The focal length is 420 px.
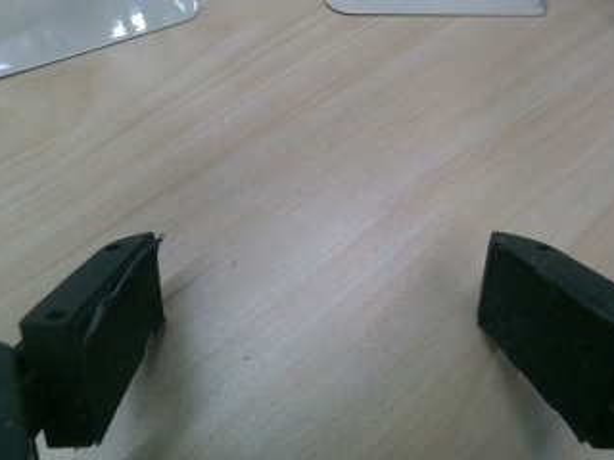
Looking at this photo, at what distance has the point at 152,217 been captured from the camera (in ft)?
0.382

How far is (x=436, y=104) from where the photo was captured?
0.474 feet

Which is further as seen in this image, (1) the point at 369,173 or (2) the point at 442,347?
(1) the point at 369,173

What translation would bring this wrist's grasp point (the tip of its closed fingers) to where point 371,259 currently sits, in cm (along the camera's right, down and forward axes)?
(1.6, 0.1, 0.1)

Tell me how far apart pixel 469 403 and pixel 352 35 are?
0.131 meters

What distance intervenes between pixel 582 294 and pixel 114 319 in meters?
0.075

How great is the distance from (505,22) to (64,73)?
16.8cm

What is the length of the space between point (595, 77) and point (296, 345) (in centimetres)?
14.4

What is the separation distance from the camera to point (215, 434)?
0.300 feet

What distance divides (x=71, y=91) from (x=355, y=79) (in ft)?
0.324

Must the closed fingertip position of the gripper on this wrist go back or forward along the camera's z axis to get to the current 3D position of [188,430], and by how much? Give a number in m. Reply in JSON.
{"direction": "back", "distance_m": 0.022}

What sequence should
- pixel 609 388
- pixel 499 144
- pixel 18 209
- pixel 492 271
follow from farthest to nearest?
pixel 499 144 > pixel 18 209 > pixel 492 271 > pixel 609 388

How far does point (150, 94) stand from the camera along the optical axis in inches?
5.47

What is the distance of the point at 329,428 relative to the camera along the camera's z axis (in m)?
0.094

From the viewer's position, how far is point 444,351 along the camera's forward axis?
0.104m

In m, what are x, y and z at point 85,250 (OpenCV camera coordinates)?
(-0.061, 0.006, 0.110)

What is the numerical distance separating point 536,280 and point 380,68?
102 mm

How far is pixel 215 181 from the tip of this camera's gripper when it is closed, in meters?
0.038

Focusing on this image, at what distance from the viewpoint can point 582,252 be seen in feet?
0.394

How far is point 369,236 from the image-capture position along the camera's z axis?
0.118 meters

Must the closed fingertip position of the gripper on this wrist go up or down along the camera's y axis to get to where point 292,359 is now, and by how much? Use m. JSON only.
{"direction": "down", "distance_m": 0.024}

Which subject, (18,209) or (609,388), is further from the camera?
(18,209)

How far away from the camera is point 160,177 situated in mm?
123

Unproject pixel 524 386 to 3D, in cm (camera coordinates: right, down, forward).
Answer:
(5.1, 3.7, 10.1)

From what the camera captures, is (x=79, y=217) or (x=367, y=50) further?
(x=367, y=50)

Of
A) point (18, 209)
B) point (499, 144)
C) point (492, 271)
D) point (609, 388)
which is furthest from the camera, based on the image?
point (499, 144)

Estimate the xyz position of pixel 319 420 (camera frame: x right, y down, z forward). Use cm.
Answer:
(0.3, 4.3, 9.4)
